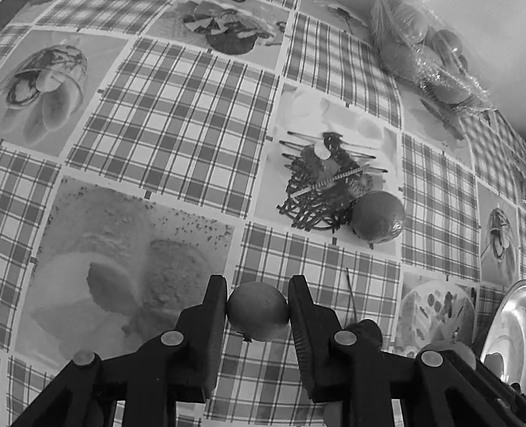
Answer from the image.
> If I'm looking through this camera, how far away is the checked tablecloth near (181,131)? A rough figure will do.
18 cm
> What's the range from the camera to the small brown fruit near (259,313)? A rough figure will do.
11 cm
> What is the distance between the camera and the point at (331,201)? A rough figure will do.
20 cm
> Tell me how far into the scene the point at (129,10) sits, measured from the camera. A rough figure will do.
20 cm
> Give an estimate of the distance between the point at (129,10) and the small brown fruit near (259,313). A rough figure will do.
27 cm
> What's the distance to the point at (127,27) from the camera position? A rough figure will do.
19 cm
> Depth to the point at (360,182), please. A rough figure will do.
22 cm
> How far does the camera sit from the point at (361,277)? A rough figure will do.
19 cm
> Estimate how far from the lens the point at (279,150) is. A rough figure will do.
20 cm
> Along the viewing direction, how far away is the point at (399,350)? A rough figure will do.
19 cm
